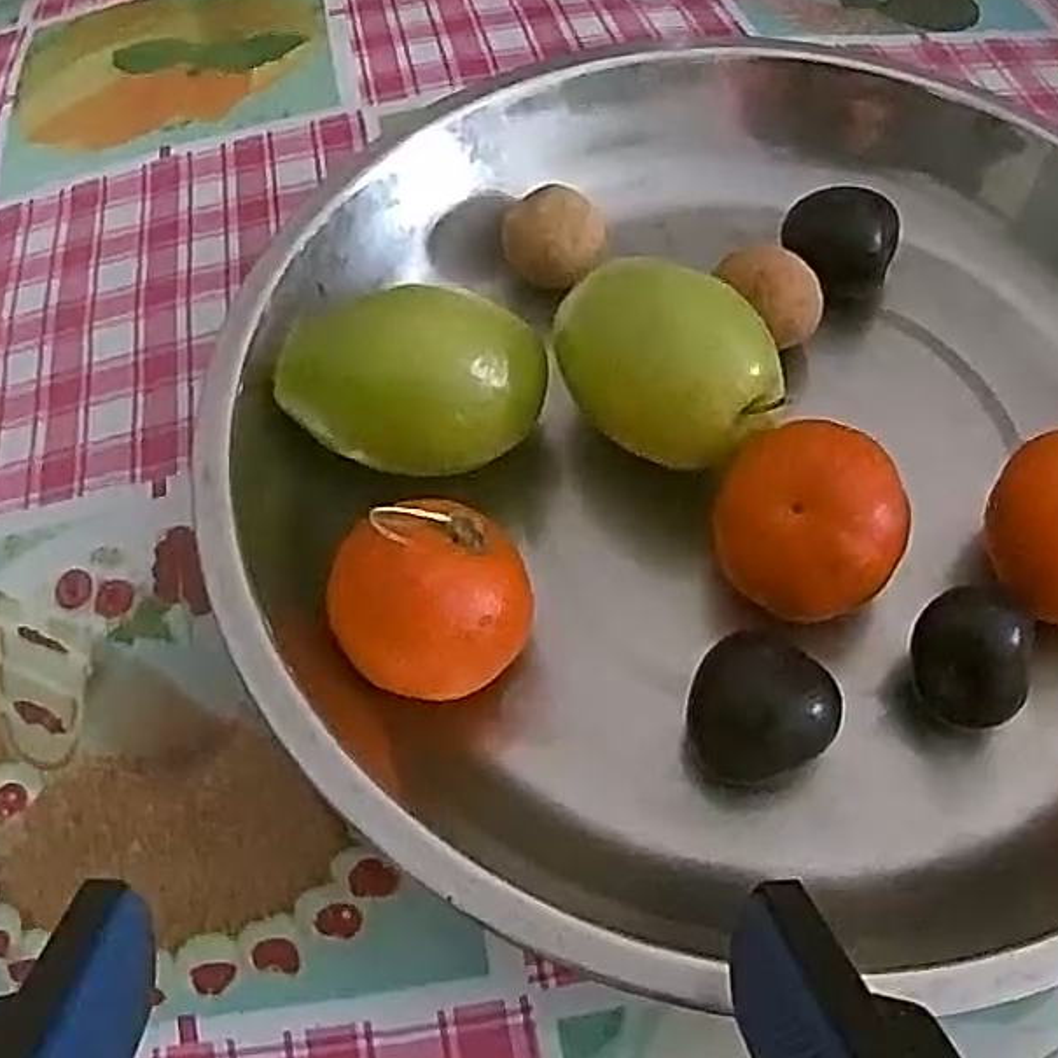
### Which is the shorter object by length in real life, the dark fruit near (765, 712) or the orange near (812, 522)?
dark fruit

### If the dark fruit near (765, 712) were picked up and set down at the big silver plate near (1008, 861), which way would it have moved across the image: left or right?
right

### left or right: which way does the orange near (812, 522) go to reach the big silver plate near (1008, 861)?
right

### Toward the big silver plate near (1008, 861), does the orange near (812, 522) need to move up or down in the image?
down

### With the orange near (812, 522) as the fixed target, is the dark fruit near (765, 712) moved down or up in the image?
up

